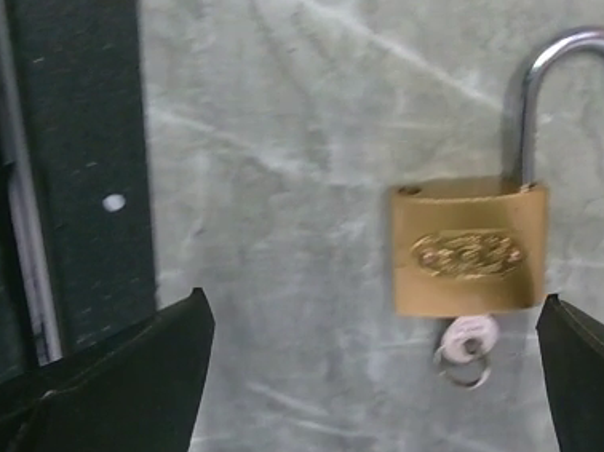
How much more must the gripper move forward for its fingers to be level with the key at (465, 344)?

Roughly 0.6 cm ahead of the tips.

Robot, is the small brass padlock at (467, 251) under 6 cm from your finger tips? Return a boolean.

True

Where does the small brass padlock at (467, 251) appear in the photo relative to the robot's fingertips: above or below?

The small brass padlock at (467, 251) appears above the robot's fingertips in the photo.

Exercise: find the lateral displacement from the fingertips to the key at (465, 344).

Close to 2.5 cm right.

